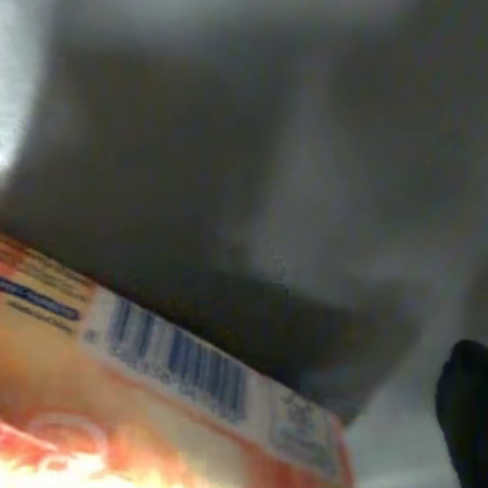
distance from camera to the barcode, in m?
About 0.094 m
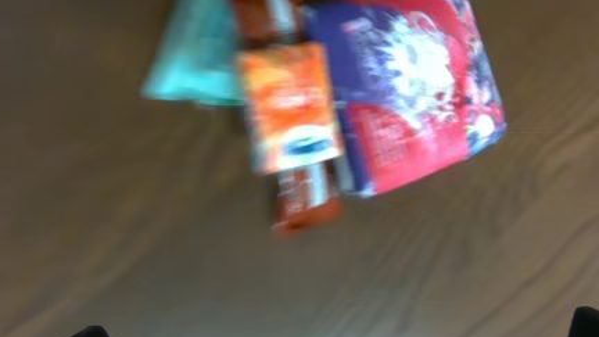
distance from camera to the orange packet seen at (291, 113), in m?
About 0.280 m
